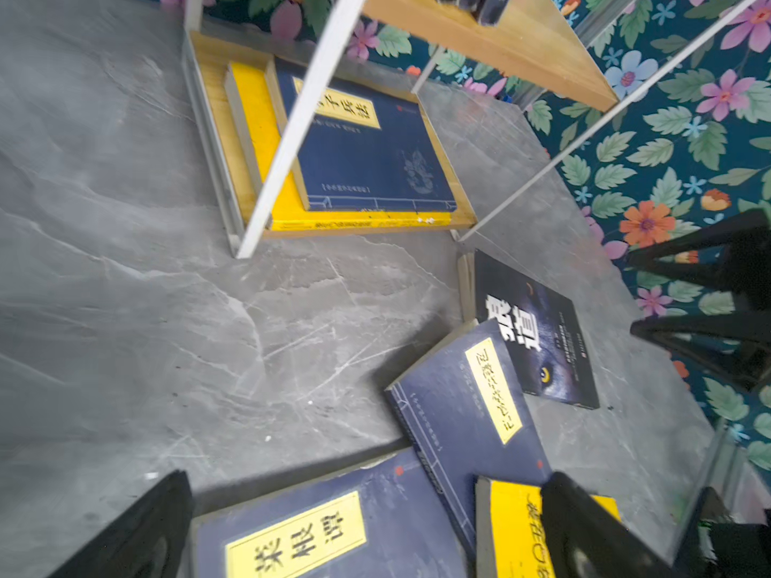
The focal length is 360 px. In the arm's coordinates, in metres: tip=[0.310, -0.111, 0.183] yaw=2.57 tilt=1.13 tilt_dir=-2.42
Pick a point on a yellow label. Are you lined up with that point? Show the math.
Yellow label: pixel (273, 555)
Where the gripper would land if lowered vertically: (242, 519)
Gap right in the picture ≈ 0.021 m
Gap up in the picture ≈ -0.016 m
Picture right, in the arm's axes = (cos(yaw), sin(yaw)) = (cos(2.57), sin(2.57)) = (-0.841, 0.541)
Picture up, in the arm's axes = (-sin(yaw), cos(yaw)) = (-0.541, -0.841)
Move = gap right × picture right + gap up × picture up = 0.021 × (-0.841, 0.541) + (-0.016) × (-0.541, -0.841) = (-0.009, 0.025) m
Target = tip + move = (0.310, -0.111) + (-0.009, 0.025) = (0.301, -0.086) m
Length of the move = √((-0.009)² + 0.025²) = 0.027 m
Lined up (within 0.02 m)? 0.027 ≥ 0.02, so no
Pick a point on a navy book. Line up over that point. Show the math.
Navy book: pixel (459, 399)
Where the gripper would land if lowered vertically: (242, 519)
Gap right in the picture ≈ 0.172 m
Gap up in the picture ≈ 0.089 m
Picture right, in the arm's axes = (cos(yaw), sin(yaw)) = (cos(2.57), sin(2.57)) = (-0.841, 0.541)
Picture up, in the arm's axes = (-sin(yaw), cos(yaw)) = (-0.541, -0.841)
Move = gap right × picture right + gap up × picture up = 0.172 × (-0.841, 0.541) + 0.089 × (-0.541, -0.841) = (-0.193, 0.018) m
Target = tip + move = (0.310, -0.111) + (-0.193, 0.018) = (0.117, -0.093) m
Length of the move = √((-0.193)² + 0.018²) = 0.194 m
Lined up before moving (within 0.02 m)? 0.194 ≥ 0.02, so no
